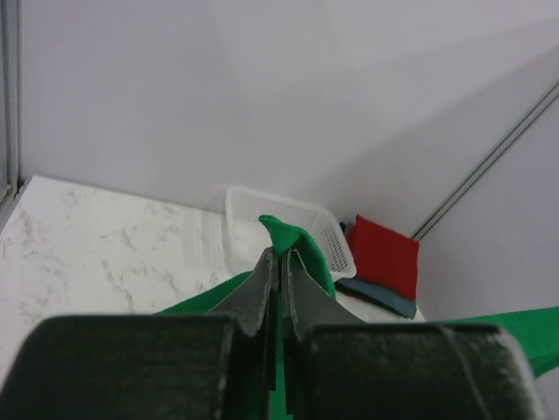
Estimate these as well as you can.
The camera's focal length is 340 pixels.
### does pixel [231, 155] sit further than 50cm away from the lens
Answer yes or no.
yes

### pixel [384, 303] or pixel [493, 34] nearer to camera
Pixel [493, 34], by the look of it.

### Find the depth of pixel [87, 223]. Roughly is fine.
77cm from the camera.

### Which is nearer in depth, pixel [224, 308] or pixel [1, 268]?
Pretty sure it's pixel [224, 308].

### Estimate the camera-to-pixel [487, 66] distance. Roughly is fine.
It's about 83cm away.

